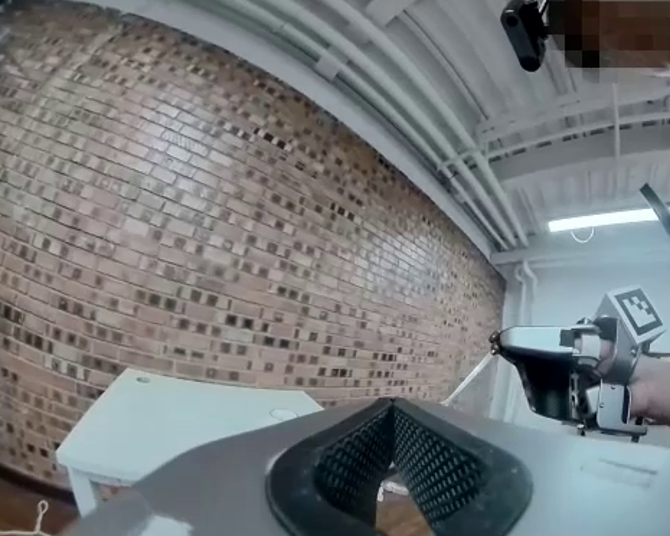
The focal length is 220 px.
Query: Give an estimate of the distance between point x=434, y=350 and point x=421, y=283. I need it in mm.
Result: About 620 mm apart.
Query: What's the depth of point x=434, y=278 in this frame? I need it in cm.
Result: The camera is 172.3 cm from point x=434, y=278.
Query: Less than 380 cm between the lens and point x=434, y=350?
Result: Yes.
